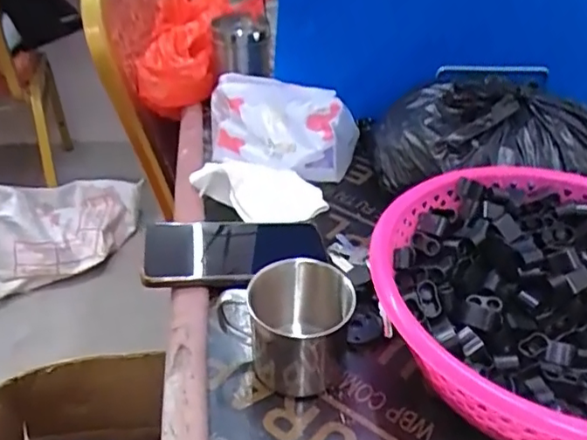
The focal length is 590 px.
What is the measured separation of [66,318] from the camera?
1.459 meters

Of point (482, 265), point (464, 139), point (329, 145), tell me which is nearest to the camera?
point (482, 265)

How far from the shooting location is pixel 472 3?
643mm

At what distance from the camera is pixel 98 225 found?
5.202 ft

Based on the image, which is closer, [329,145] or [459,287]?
[459,287]

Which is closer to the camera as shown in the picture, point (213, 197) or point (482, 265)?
point (482, 265)

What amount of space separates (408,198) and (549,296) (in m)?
0.127

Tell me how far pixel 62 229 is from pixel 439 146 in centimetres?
118.3

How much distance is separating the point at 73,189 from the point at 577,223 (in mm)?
1487

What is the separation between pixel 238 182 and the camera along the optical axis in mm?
598

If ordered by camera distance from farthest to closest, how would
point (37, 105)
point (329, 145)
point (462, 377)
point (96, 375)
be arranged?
1. point (37, 105)
2. point (96, 375)
3. point (329, 145)
4. point (462, 377)

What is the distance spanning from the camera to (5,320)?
1.452 metres

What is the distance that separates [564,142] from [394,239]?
0.831 feet

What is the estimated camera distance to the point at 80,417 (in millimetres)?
734

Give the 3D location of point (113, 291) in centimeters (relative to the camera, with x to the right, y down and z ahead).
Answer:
(-45.8, 18.1, 148.5)

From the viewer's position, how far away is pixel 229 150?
639mm

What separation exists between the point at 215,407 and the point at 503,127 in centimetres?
36.8

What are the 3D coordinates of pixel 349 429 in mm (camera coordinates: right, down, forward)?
(39, 146, 406)

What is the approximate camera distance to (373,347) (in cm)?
46.5

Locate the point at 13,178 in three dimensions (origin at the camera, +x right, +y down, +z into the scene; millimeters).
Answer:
(-972, -144, 2034)

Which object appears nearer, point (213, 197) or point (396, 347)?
point (396, 347)

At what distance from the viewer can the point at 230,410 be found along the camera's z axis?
16.52 inches

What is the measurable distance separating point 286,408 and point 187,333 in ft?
0.309
